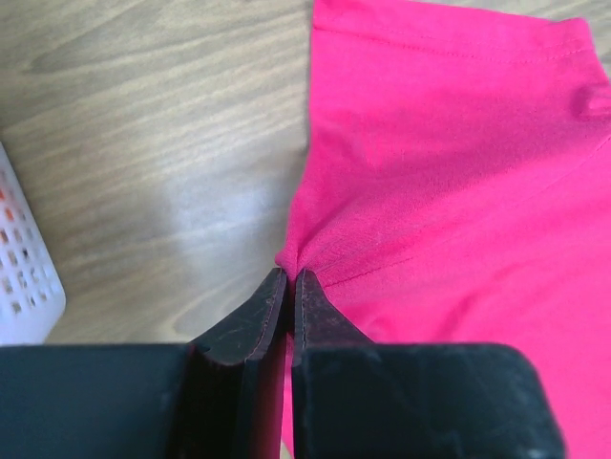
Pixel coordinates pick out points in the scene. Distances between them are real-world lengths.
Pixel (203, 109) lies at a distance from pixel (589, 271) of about 0.24 m.
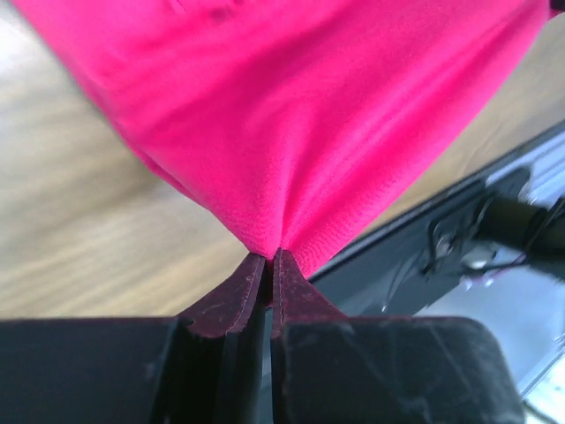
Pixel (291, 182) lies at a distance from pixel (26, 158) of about 0.14 m.
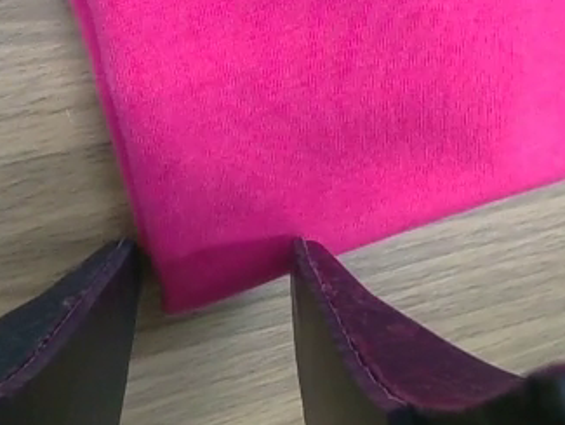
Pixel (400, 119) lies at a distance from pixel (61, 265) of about 0.08 m.
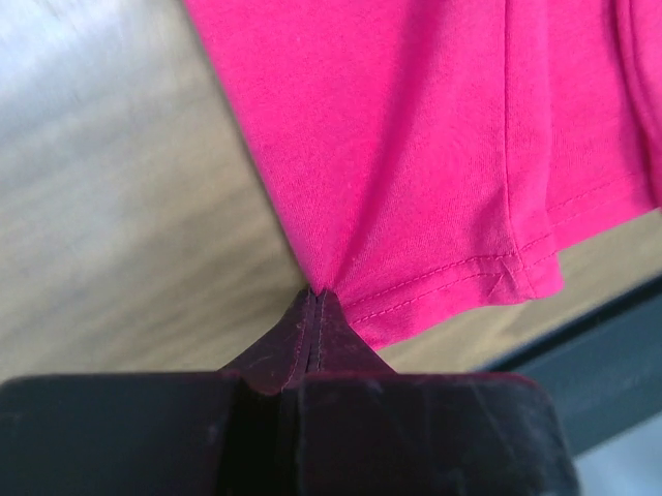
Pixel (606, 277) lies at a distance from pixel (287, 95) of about 0.17 m.
